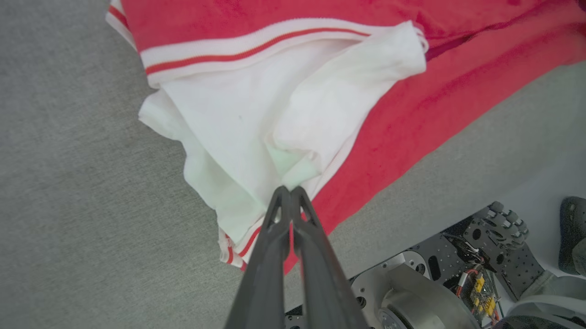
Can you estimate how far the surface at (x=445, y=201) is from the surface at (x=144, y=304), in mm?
267 millimeters.
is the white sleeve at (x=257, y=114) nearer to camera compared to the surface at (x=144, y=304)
Yes.
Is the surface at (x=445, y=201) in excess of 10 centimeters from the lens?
Yes.
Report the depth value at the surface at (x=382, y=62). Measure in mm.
132 millimeters.
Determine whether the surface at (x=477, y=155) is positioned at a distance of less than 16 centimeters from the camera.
No.
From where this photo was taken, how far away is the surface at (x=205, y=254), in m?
0.161 meters.
